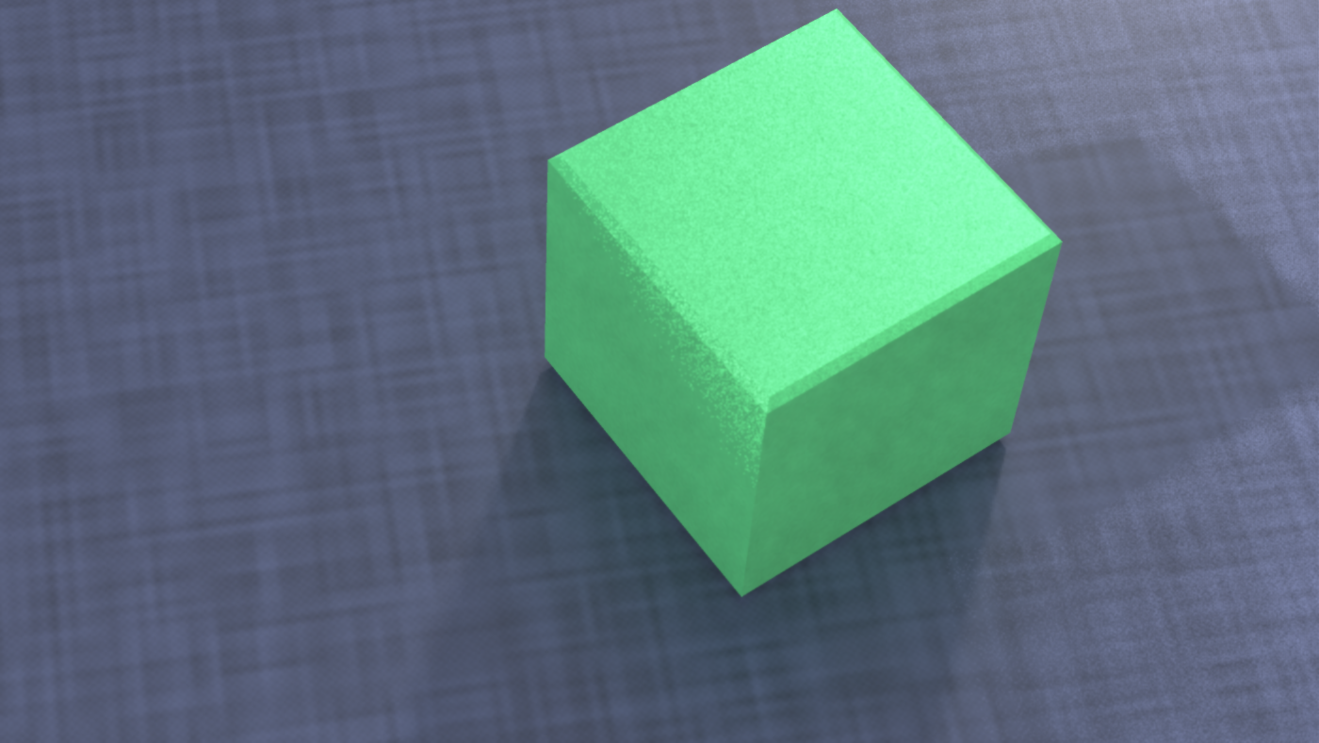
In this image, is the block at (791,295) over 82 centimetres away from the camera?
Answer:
No.
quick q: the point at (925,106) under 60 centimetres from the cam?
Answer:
Yes.
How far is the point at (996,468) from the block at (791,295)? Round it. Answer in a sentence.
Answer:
That's roughly 6 centimetres.
